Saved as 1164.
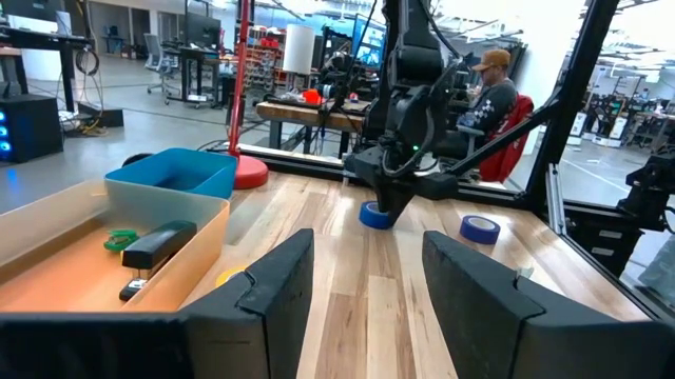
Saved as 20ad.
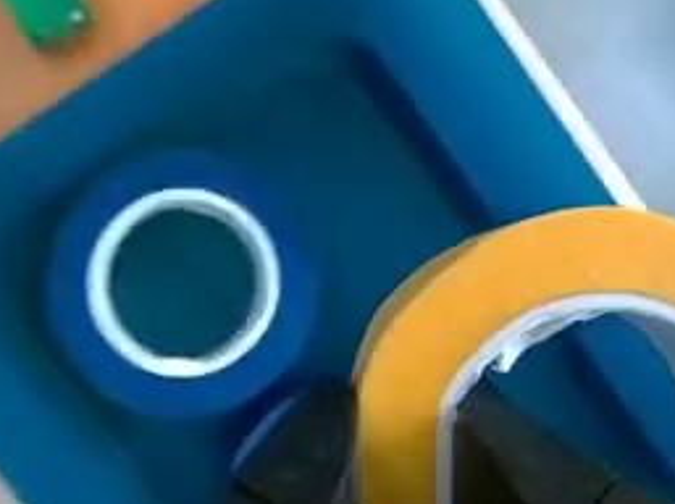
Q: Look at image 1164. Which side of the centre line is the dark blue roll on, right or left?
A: Right.
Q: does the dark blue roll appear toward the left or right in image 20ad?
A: Left.
